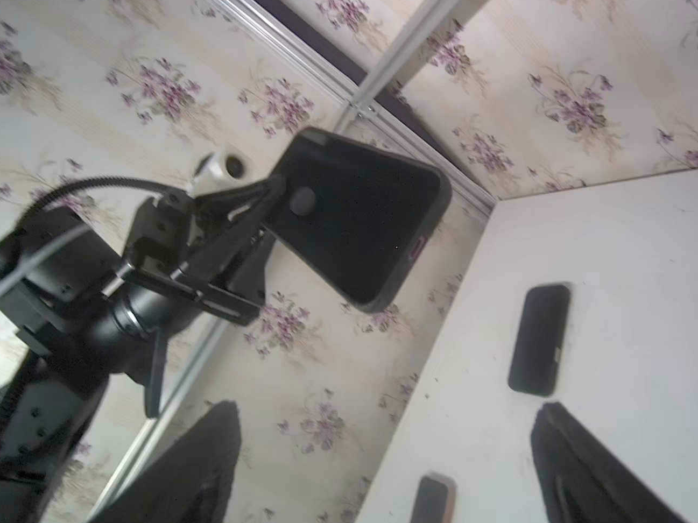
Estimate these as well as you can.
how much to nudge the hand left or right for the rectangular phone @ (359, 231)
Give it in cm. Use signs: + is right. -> -1.0
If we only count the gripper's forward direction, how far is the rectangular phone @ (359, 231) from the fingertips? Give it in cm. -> 10.3
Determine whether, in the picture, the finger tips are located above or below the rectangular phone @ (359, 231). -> below
